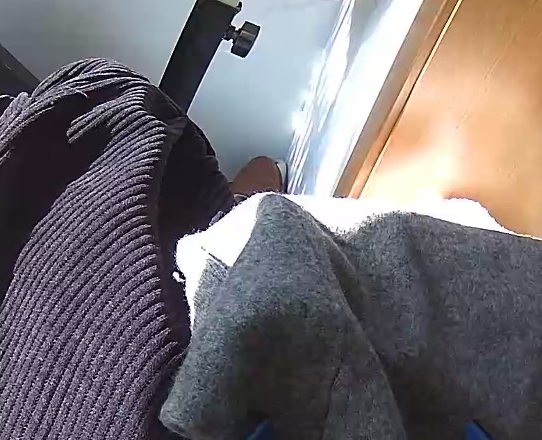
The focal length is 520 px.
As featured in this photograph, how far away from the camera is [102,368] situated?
0.178 metres

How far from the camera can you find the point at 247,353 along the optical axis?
0.137 m

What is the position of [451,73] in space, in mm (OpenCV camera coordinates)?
(153, -134, 426)

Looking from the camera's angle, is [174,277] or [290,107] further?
[290,107]

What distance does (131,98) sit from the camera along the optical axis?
0.289 m

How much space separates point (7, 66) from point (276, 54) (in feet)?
1.775

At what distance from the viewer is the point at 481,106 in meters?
0.450

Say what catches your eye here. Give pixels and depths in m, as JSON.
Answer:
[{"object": "dark ribbed sweater", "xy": [18, 289], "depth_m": 0.205}]

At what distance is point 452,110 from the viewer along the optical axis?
1.502ft

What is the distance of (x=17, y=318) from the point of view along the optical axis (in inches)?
7.74

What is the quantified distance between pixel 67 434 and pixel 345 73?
688 mm

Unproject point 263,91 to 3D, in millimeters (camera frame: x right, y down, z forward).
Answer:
(-23, -283, 1115)

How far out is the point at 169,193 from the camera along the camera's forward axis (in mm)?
265

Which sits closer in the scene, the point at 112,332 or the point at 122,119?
the point at 112,332

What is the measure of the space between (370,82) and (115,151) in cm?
36.8

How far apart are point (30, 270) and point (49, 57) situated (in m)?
1.039

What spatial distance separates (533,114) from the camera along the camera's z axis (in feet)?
1.466
